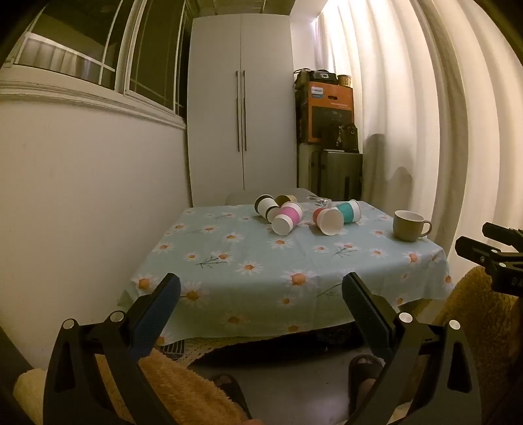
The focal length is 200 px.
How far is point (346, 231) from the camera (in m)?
0.555
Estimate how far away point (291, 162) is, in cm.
181.8
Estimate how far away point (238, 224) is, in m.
0.627
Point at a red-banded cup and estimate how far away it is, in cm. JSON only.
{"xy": [328, 220], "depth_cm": 52.4}
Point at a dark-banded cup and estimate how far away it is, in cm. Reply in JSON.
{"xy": [265, 204], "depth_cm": 63.8}
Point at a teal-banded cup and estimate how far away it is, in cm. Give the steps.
Position in the image: (349, 211)
Edges: (345, 201), (355, 222)
Size in pixels = √((355 - 345)² + (222 - 201)²) = 23 px
Real size ≈ 7.1 cm
Distance from the camera = focal length · real size / size in pixels = 200 · 7.1 / 23 = 61.7 cm
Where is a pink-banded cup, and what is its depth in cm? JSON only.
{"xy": [288, 218], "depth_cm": 53.0}
